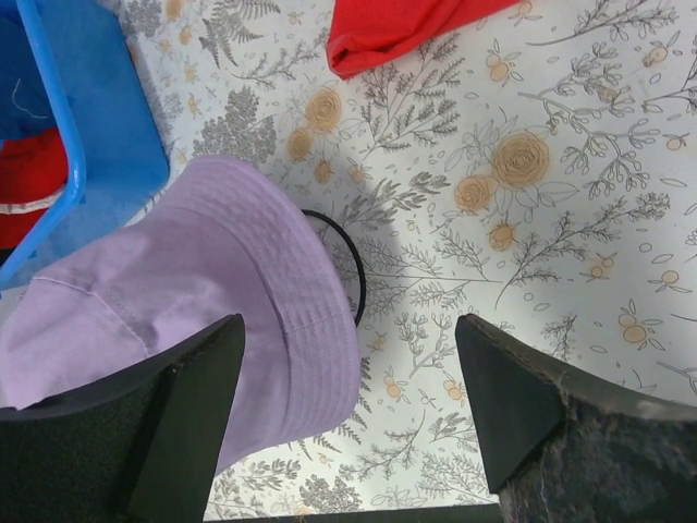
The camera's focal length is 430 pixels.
Q: I'd like the distance from the camera to the spot at [323, 15].
(A) 14.8 in
(B) 22.0 in
A: A
Q: State how much farther from the camera the spot at [456, 184] is than the spot at [230, 279].
(A) 3.3 in
(B) 5.0 in
A: A
Q: Of the two, the spot at [160, 216] and the spot at [320, 19], which is closest to the camera?
(A) the spot at [160, 216]
(B) the spot at [320, 19]
A: A
Q: Find the depth of the spot at [63, 355].
(A) 32.1 in
(B) 8.2 in
(C) 16.2 in
A: B
Q: does the camera sit more than 6 in from the spot at [583, 244]
(A) No
(B) Yes
A: B
Q: Based on this photo, what's the distance between the spot at [583, 244] and the spot at [456, 184]?
(A) 2.7 in
(B) 3.9 in
A: B
Q: How far does the spot at [230, 279] sit from the spot at [320, 19]?
(A) 21.1 in
(B) 42.3 in
(C) 84.5 in
(D) 10.6 in
A: D
Q: Estimate the true distance between the spot at [323, 15] and the spot at [63, 355].
(A) 13.3 in
(B) 9.1 in
(C) 19.5 in
A: A
